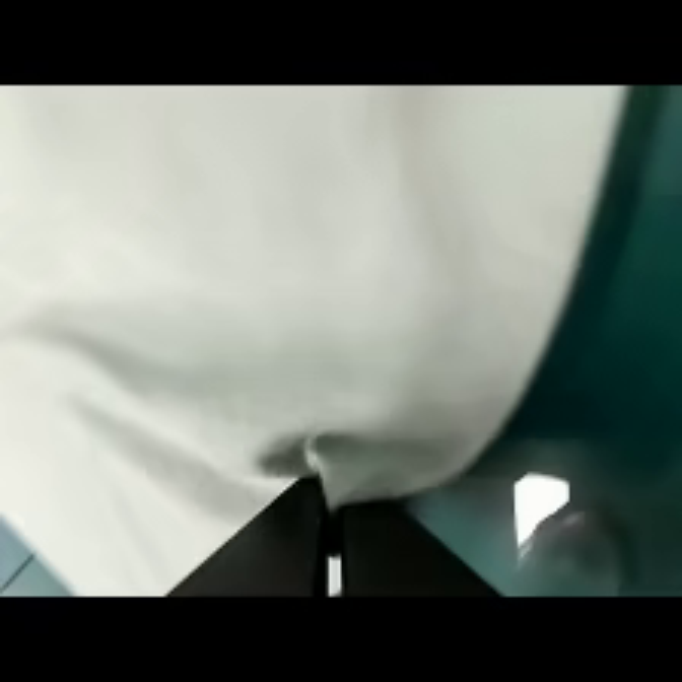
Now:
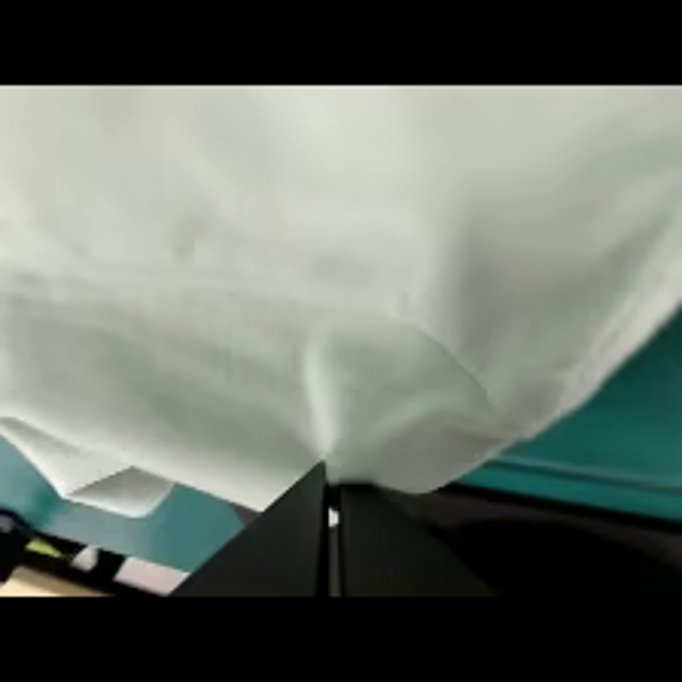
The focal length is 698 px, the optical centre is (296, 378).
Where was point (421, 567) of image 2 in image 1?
on the gripper
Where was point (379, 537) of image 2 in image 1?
on the gripper
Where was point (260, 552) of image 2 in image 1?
on the gripper
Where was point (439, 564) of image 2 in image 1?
on the gripper
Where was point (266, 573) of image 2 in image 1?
on the gripper
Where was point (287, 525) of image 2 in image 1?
on the gripper
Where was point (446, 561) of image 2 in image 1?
on the gripper
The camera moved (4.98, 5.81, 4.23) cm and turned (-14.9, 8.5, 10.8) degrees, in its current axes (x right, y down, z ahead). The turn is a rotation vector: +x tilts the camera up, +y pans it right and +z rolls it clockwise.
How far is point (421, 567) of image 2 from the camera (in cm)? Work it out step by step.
In image 1: it moves with the camera, so can't triangulate
Depth by eye ≈ 11.4 cm
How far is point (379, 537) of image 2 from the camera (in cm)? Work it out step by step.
In image 1: it moves with the camera, so can't triangulate
Depth by eye ≈ 12.7 cm
